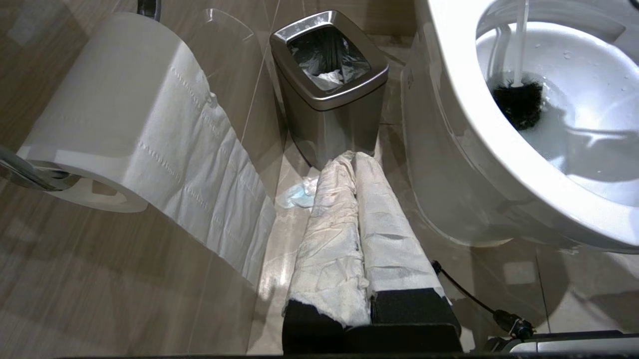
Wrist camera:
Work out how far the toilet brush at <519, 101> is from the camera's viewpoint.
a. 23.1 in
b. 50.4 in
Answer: a. 23.1 in
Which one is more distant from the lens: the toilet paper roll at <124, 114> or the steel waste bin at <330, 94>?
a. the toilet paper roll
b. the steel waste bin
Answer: b. the steel waste bin
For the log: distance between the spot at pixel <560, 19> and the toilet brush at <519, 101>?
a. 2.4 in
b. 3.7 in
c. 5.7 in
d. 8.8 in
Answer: c. 5.7 in
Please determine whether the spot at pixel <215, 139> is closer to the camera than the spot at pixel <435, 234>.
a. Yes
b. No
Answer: a. Yes
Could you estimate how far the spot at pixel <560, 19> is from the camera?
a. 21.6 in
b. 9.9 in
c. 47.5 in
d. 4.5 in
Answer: a. 21.6 in
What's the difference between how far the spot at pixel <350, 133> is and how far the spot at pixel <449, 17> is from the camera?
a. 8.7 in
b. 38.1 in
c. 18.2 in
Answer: a. 8.7 in
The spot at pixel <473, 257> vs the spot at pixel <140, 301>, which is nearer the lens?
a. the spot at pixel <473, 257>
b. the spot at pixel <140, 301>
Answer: b. the spot at pixel <140, 301>
